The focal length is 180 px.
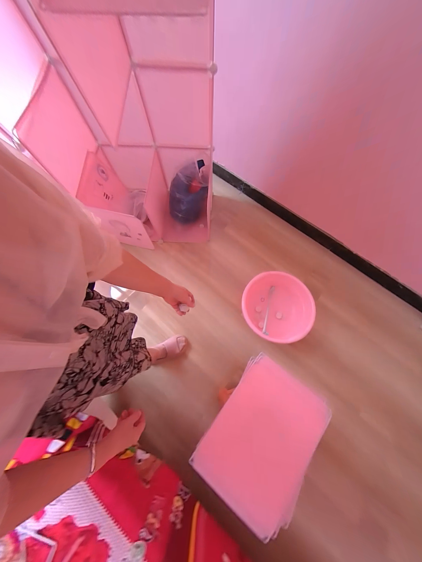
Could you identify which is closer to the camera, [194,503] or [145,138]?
[194,503]

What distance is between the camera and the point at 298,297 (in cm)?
104.5

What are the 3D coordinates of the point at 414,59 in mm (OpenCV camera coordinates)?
(645, -702, 570)

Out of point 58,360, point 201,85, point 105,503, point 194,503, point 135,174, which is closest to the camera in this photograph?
point 58,360

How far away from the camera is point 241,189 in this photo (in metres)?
1.414

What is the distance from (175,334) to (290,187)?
1.243 meters

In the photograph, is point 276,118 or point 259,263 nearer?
point 276,118

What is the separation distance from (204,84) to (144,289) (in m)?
0.964

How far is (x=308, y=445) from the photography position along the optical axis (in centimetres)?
72.5

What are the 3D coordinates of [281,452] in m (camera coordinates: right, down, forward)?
(0.280, 0.683, 0.715)

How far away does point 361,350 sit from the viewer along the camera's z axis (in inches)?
43.95

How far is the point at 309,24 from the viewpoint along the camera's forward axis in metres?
0.400

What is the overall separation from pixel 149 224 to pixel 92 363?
103.7cm

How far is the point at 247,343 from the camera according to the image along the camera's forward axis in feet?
3.472

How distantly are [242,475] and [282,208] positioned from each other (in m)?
1.498

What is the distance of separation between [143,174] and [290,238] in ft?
3.837

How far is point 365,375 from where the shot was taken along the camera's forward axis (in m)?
1.070

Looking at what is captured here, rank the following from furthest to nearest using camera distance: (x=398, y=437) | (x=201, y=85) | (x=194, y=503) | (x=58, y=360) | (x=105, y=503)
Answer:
1. (x=398, y=437)
2. (x=201, y=85)
3. (x=194, y=503)
4. (x=105, y=503)
5. (x=58, y=360)

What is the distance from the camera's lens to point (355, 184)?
1.183 meters

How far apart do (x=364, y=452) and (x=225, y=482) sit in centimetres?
79.5

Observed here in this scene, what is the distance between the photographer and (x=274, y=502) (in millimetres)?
639

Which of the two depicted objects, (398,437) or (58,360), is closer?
(58,360)

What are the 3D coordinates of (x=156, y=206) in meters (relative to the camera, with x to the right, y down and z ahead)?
(-0.445, -0.612, 1.468)
